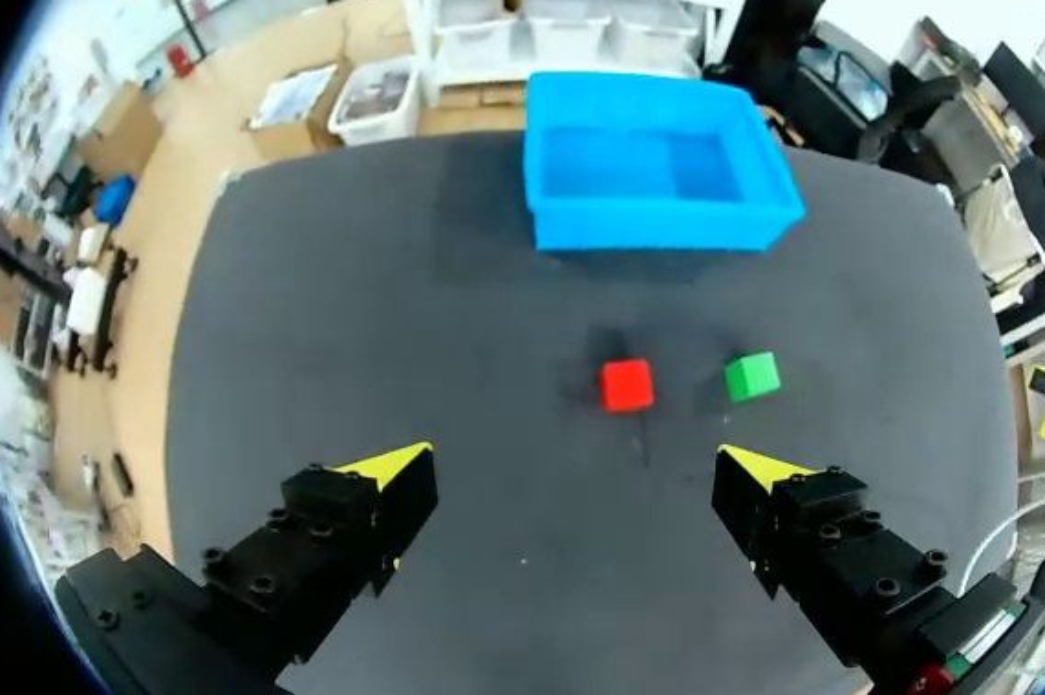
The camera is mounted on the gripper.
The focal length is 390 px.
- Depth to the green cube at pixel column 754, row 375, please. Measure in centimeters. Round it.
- 27 cm
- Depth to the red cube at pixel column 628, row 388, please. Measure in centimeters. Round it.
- 26 cm
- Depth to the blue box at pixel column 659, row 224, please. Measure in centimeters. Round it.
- 29 cm
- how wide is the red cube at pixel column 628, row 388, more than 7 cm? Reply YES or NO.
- NO
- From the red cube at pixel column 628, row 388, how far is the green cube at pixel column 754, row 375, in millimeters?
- 100 mm
